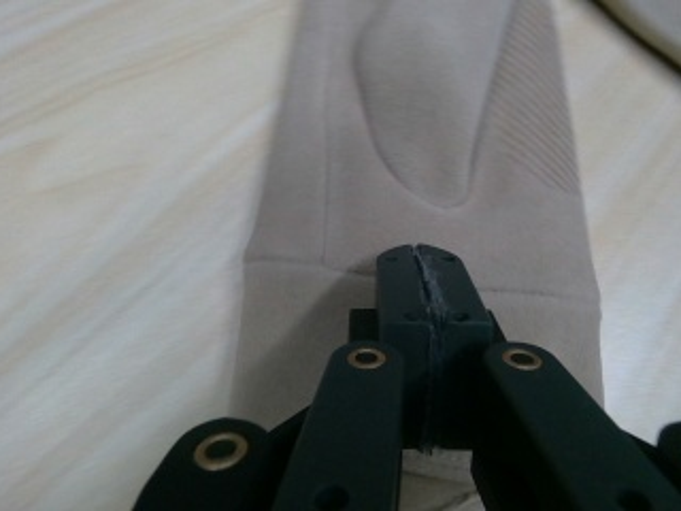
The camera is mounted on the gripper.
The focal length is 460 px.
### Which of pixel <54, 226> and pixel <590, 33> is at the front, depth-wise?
Pixel <54, 226>.

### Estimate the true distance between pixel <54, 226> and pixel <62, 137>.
2.7 centimeters.

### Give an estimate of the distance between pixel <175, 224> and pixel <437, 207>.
6.7 centimeters.

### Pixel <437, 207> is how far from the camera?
11.7 centimeters.

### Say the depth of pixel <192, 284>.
11.6 centimeters.

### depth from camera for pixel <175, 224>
12.2 centimeters.

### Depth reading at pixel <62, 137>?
12.9 centimeters.

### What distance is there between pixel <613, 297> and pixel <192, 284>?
11.4 centimeters.

